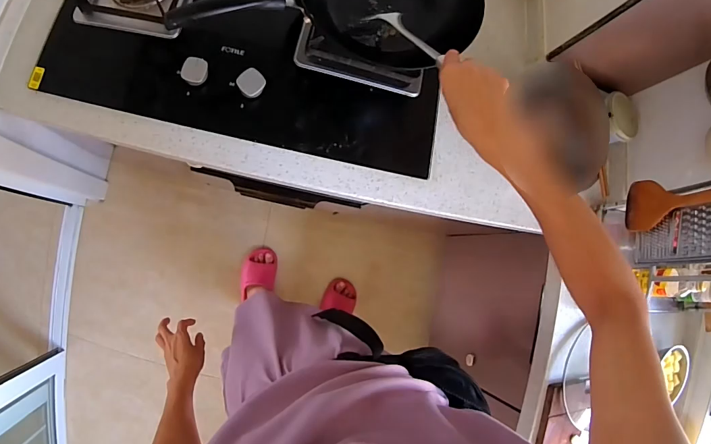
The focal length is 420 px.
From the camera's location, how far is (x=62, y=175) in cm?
119.4

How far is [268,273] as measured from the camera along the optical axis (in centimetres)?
139.2

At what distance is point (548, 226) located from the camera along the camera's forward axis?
0.374 meters

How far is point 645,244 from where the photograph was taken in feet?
2.063

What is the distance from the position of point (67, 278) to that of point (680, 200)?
177.7 centimetres

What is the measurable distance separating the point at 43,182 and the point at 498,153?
1.487 metres

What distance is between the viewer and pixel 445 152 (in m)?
0.727

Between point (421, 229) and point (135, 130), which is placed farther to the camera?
point (421, 229)

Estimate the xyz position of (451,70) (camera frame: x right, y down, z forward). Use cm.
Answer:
(10.2, -15.7, 41.0)

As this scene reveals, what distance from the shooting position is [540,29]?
75.6 centimetres

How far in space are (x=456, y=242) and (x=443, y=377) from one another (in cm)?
92.1

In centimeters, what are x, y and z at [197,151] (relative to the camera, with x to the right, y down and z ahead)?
(-25.4, -10.5, 62.6)

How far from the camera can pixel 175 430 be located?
0.444 metres

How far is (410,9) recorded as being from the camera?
62.7cm

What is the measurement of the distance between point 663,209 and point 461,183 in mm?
390

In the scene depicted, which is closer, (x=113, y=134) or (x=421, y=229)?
(x=113, y=134)

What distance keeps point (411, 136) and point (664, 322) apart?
852mm

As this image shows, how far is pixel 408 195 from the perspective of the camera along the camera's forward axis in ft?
2.343

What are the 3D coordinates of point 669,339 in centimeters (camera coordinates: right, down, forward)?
(84.5, 37.0, 87.0)

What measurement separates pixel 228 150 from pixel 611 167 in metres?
0.825
